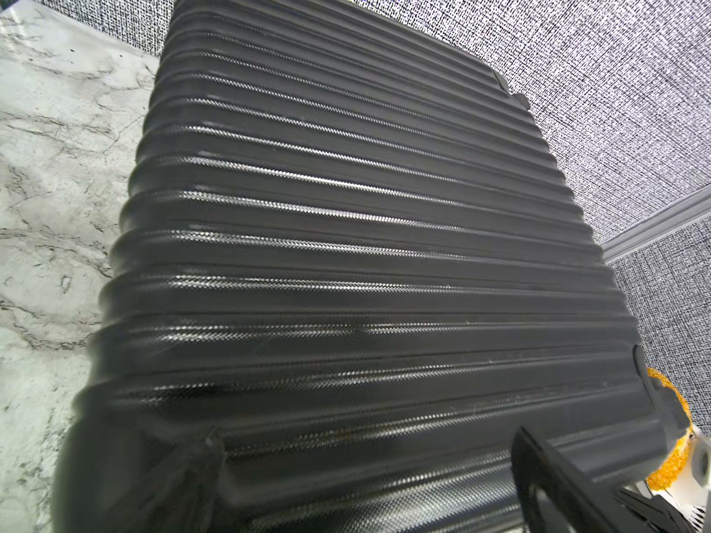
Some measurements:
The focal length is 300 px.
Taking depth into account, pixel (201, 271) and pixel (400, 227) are 9.4cm apart.
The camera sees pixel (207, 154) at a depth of 13.1cm.
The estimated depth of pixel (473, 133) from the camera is 21.9cm.
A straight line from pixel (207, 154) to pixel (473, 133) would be 18.1cm long.
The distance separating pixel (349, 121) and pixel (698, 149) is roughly 72.5cm.
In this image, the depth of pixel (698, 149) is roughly 53.1cm.
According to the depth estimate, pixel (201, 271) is 11.2cm from the camera.
